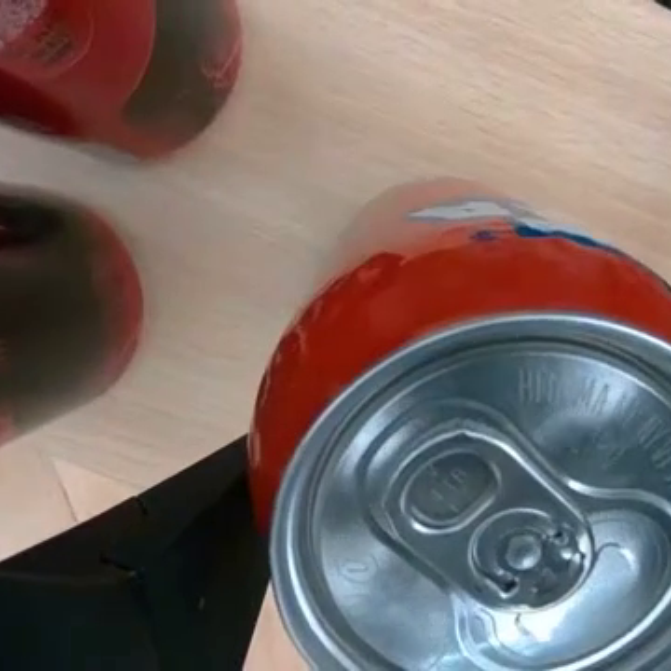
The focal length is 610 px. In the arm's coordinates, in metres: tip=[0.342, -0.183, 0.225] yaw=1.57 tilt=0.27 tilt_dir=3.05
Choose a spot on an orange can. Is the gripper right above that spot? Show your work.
Orange can: pixel (513, 465)
Going straight down, the gripper lands at: (481, 443)
Gap right in the image ≈ -0.001 m
Gap up in the image ≈ 0.007 m (measured in the arm's xy plane; from this camera angle, the point appears below the landing spot)
Image right, in the arm's axes = (cos(yaw), sin(yaw)) = (cos(1.57), sin(1.57)) = (0.001, 1.000)
Image up, in the arm's axes = (-sin(yaw), cos(yaw)) = (-1.000, 0.001)
Move = gap right × image right + gap up × image up = -0.001 × (0.001, 1.000) + 0.007 × (-1.000, 0.001) = (-0.007, -0.001) m
New position = tip + move = (0.342, -0.183) + (-0.007, -0.001) = (0.335, -0.184) m
Distance to move = √((-0.007)² + (-0.001)²) = 0.007 m
Lined up (within 0.02 m)? 0.007 < 0.02, so yes
